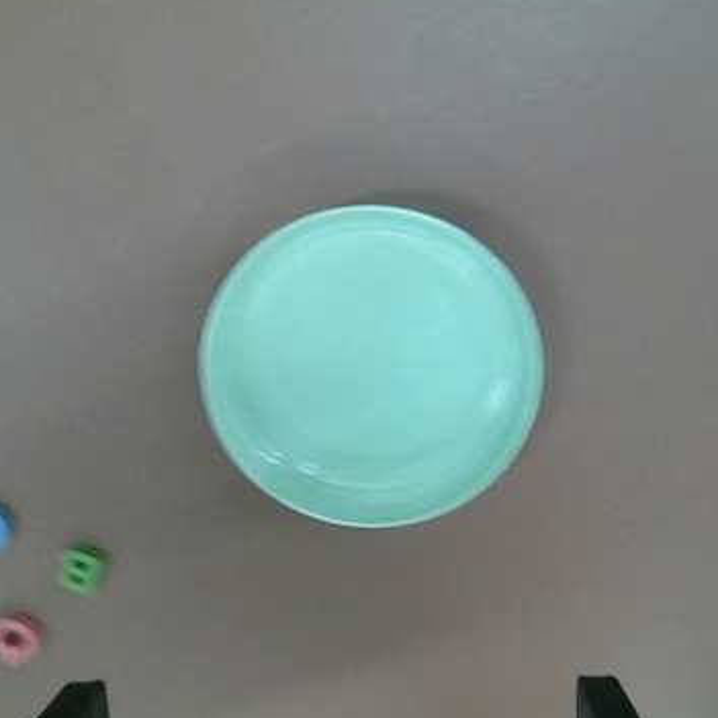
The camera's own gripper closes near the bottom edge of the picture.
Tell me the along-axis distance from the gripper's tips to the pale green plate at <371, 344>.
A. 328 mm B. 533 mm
A
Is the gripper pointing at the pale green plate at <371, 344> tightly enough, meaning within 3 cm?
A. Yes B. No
B
